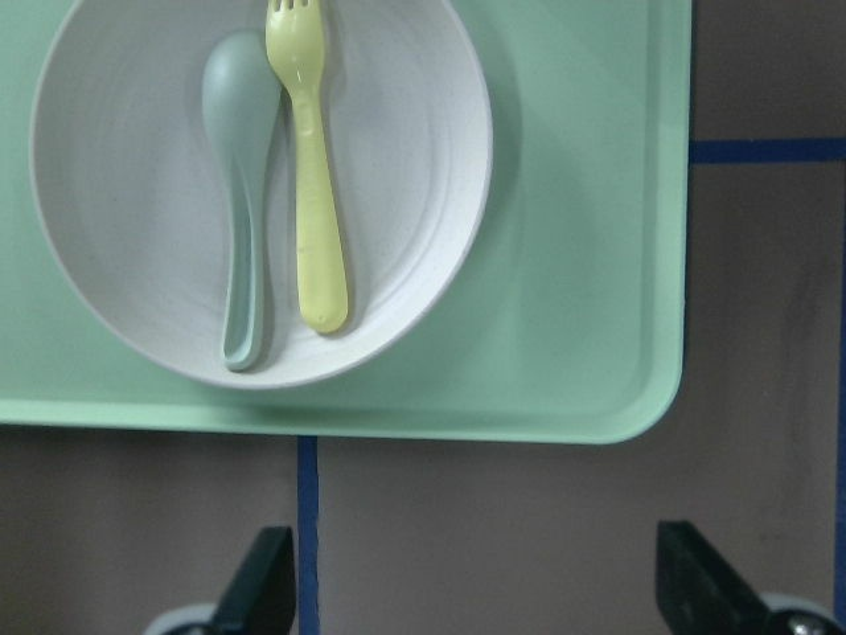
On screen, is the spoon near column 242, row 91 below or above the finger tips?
In the picture, the spoon near column 242, row 91 is above the finger tips.
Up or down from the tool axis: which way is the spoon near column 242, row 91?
Shift up.
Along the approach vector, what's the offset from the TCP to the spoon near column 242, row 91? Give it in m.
0.117 m along the approach axis.
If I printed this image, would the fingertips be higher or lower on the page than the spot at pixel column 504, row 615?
In the image, the fingertips appear higher than the spot at pixel column 504, row 615.
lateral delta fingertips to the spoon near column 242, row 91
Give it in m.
Close to 0.092 m left.
